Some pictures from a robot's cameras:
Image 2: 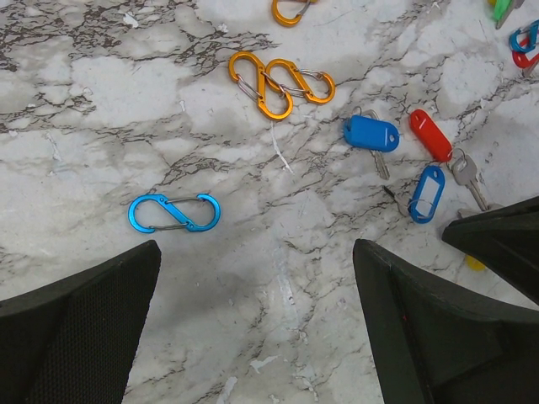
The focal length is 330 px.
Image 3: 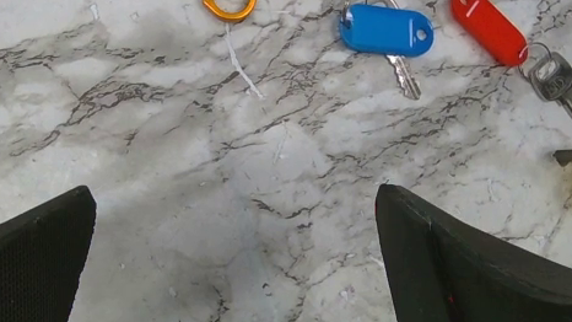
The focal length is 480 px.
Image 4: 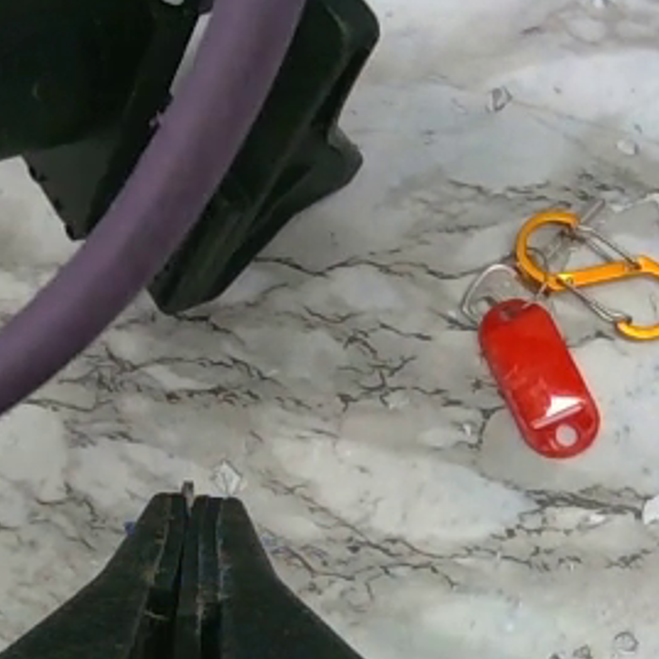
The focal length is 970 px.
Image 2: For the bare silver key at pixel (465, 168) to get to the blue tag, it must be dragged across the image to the left.
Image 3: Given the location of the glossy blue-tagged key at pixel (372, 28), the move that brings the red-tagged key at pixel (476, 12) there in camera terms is 5 centimeters to the left, 1 centimeter down and 1 centimeter back.
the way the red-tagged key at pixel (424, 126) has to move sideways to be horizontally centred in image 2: left.
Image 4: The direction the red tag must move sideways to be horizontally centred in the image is left.
